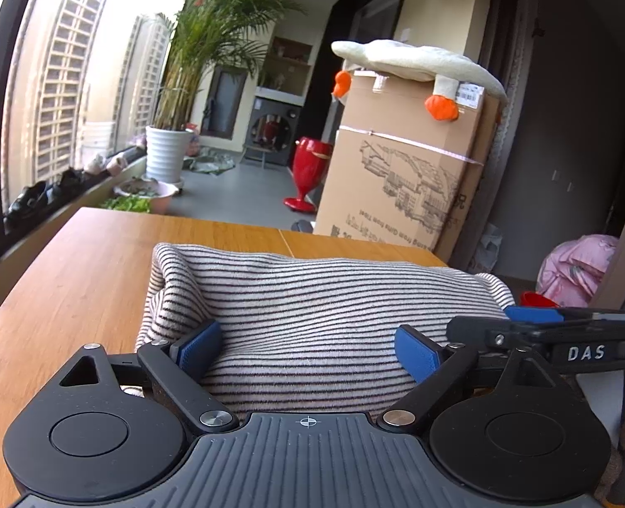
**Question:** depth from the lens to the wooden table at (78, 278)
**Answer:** ~19.7cm

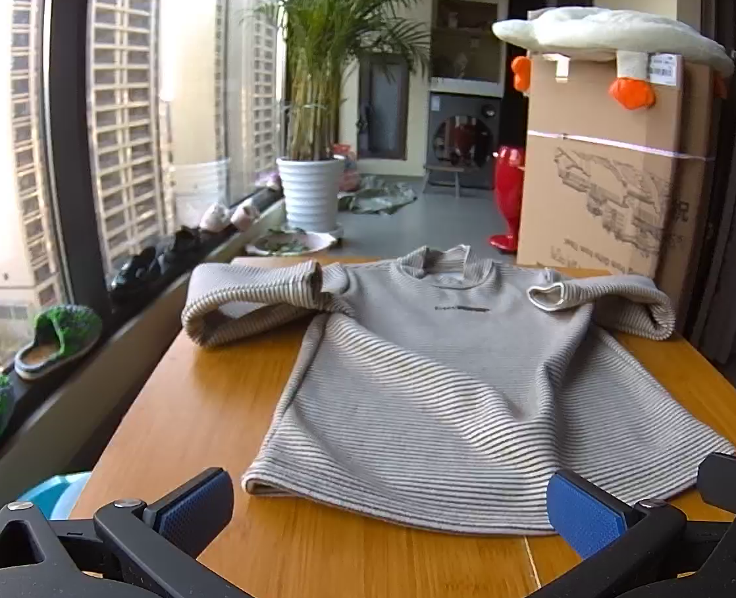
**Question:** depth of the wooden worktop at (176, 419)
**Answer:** ~32.8cm

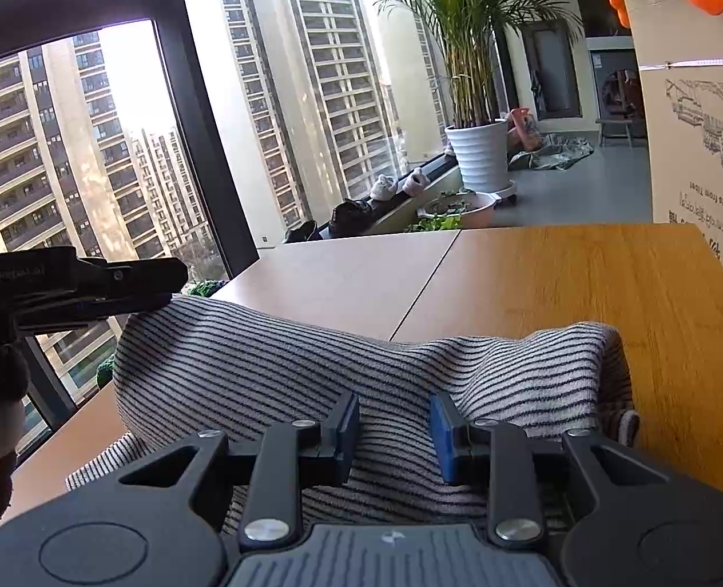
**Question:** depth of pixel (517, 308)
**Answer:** ~29.7cm

